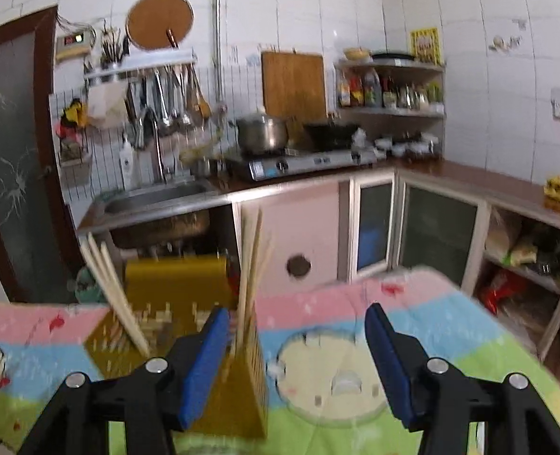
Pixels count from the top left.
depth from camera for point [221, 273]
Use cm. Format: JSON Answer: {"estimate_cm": 25.7}
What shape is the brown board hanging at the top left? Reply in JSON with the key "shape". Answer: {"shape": "round"}
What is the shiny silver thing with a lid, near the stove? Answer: A metal cooking pot
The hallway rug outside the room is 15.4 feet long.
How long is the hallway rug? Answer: The hallway rug is 15.4 feet long.
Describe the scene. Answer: This is a kitchen with white tiled walls and an L-shaped counter holding a sink, a stove and cookware. Utensils hang from a rack on the wall, and jars and bottles sit on a corner shelf. In the foreground, dark gripper jaws reach in over a colourful patterned surface with a yellowish-brown object on it.
